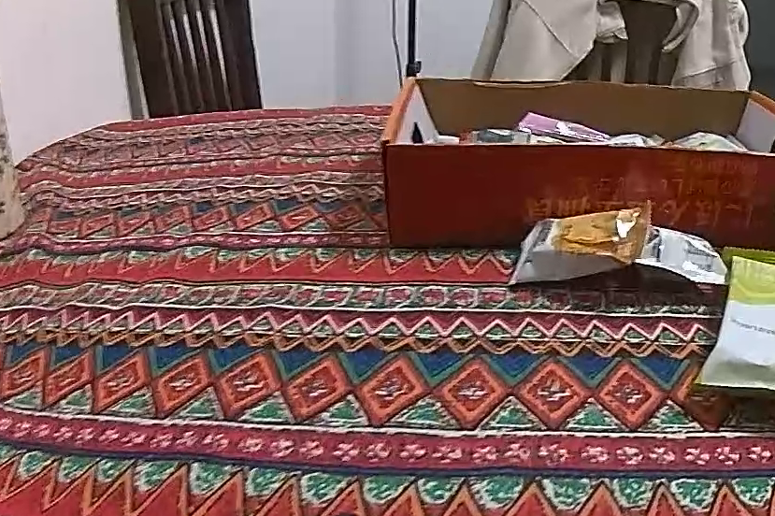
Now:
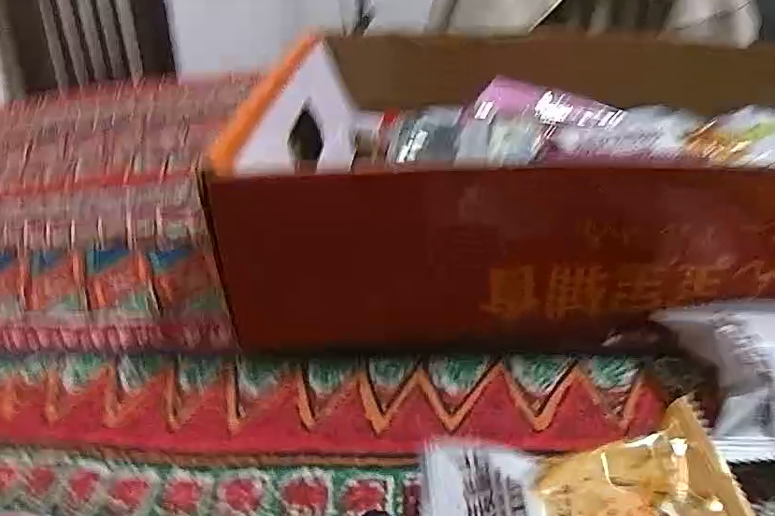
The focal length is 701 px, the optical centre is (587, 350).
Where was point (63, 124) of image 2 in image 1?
[206, 133]
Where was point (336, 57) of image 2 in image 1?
[424, 95]
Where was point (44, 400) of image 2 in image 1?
[268, 264]
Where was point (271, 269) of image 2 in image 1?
[415, 196]
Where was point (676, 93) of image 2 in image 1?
[653, 125]
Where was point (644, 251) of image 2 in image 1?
[608, 193]
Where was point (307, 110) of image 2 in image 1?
[416, 126]
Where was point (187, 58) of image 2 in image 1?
[264, 94]
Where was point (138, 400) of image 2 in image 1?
[331, 263]
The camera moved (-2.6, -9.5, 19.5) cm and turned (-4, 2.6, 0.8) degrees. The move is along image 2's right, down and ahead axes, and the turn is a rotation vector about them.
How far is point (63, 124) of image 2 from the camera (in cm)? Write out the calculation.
In image 1: (206, 133)
Lens distortion: too large to triangulate
Depth ≈ 42.1 cm
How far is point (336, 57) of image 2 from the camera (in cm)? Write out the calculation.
In image 1: (424, 95)
Lens distortion: too large to triangulate
Depth ≈ 36.1 cm
